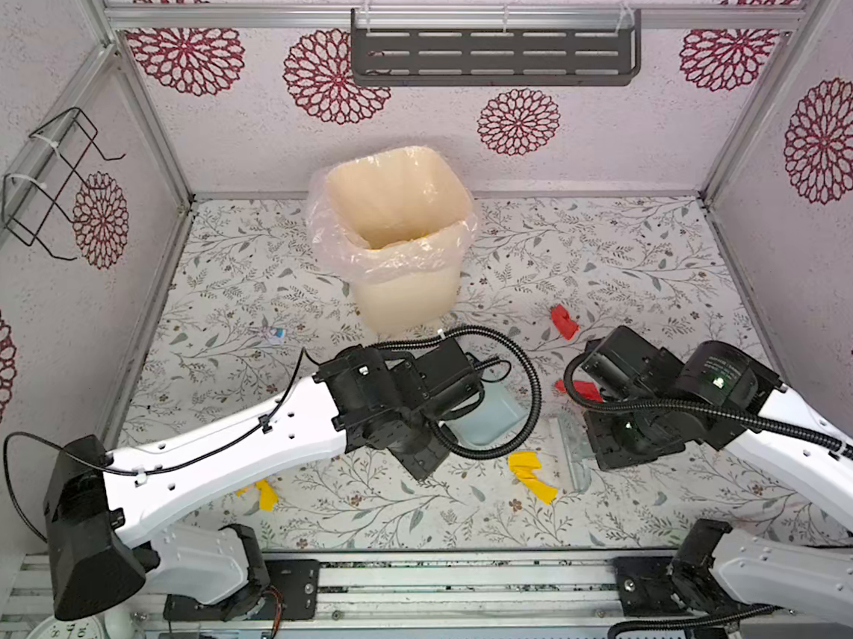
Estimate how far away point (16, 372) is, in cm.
77.1
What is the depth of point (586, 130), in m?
1.169
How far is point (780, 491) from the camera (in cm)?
85.0
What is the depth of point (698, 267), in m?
1.121
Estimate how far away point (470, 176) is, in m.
1.245
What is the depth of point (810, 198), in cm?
98.5
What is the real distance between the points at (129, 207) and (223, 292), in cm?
23.6
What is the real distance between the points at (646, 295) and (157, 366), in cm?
90.5
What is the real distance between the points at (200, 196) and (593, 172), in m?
0.890
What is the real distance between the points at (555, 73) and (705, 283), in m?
0.511
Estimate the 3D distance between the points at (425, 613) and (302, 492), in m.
0.243
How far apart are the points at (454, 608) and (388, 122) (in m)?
0.848
